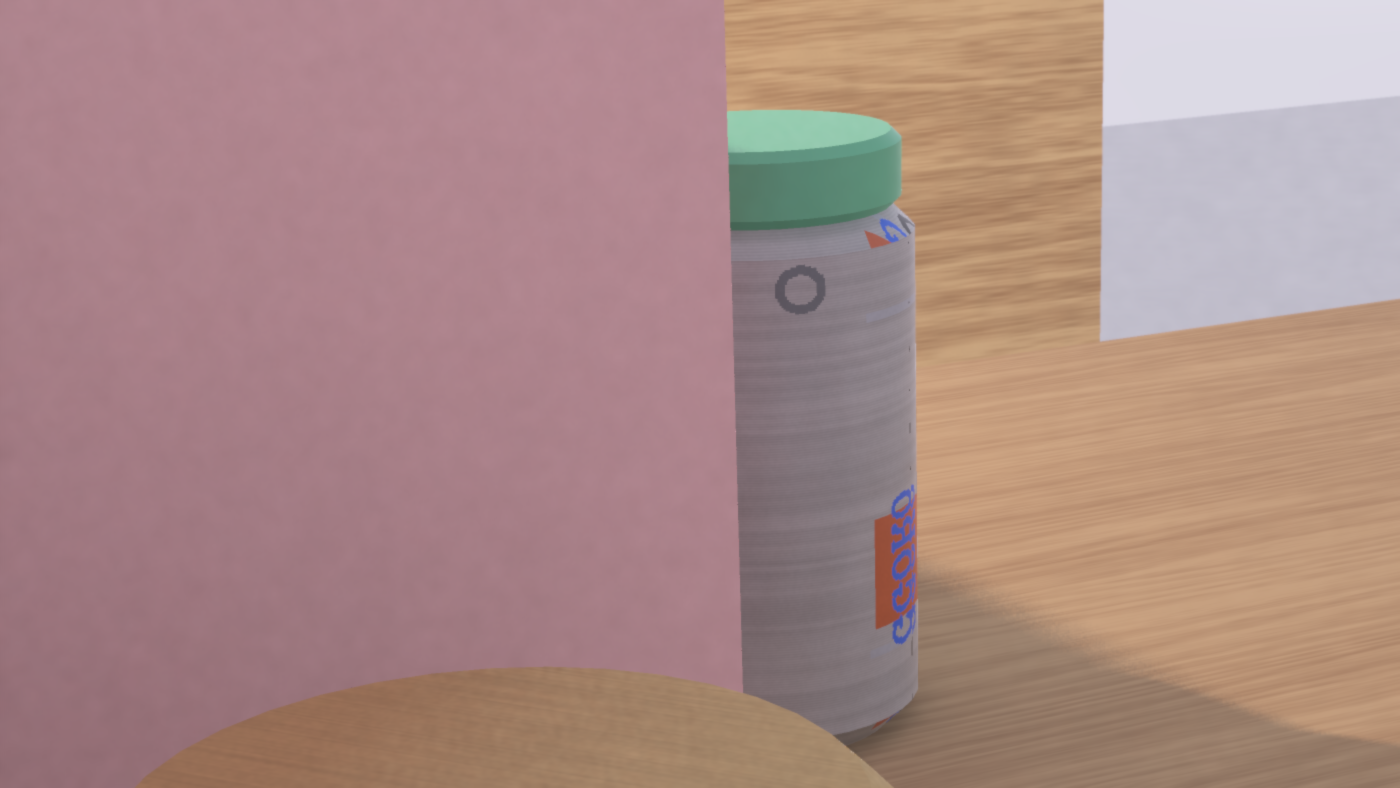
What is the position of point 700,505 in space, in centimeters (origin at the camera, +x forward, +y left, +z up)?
(32.5, 0.0, -1.5)

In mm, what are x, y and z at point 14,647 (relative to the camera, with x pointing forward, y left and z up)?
(284, 79, -29)

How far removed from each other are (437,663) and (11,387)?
0.07 m

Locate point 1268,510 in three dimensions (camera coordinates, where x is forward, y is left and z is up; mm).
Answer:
(642, -149, -31)

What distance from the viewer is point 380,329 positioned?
29.7 centimetres

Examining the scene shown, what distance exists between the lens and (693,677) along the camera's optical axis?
33.0 cm

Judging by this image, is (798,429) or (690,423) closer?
(690,423)

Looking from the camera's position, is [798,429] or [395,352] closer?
[395,352]

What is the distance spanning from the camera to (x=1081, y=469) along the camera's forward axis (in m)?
0.68

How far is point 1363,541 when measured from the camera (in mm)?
615

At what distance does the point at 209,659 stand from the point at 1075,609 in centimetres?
31.5

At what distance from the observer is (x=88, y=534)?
28.5cm

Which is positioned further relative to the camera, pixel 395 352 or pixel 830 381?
pixel 830 381

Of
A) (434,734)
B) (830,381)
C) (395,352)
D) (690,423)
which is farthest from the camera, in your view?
(830,381)

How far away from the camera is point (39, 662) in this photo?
0.28 metres

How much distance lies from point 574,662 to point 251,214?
7.5 centimetres

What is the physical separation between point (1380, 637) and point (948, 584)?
103 millimetres

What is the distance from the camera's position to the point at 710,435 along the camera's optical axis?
324mm

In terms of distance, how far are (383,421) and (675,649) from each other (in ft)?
0.18

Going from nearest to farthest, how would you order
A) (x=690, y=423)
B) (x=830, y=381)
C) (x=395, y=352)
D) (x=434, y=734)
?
(x=434, y=734) < (x=395, y=352) < (x=690, y=423) < (x=830, y=381)

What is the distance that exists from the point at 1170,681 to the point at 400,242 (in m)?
0.28

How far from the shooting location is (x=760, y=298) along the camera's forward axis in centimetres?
46.5

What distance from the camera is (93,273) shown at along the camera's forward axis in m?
0.28
